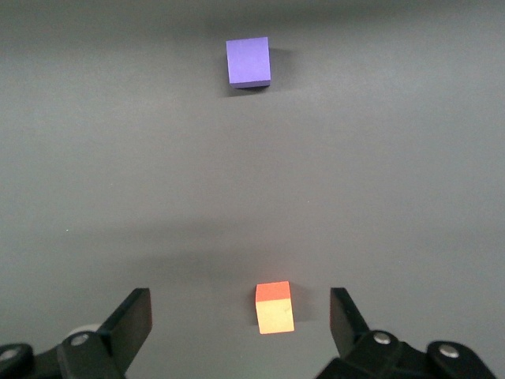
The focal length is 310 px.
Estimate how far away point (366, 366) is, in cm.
9.0
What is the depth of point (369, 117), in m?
0.511
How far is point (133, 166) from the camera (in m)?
0.546
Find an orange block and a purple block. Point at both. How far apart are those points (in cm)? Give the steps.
Orange block: pixel (275, 309), depth ≈ 52.5 cm
Purple block: pixel (247, 61), depth ≈ 44.6 cm
Gap in the image plane ≈ 39.5 cm
Depth gap = 52.5 - 44.6 = 7.9 cm
Distance = √(gap in the image plane² + depth gap²) = √(39.5² + 7.9²) = 40.3 cm
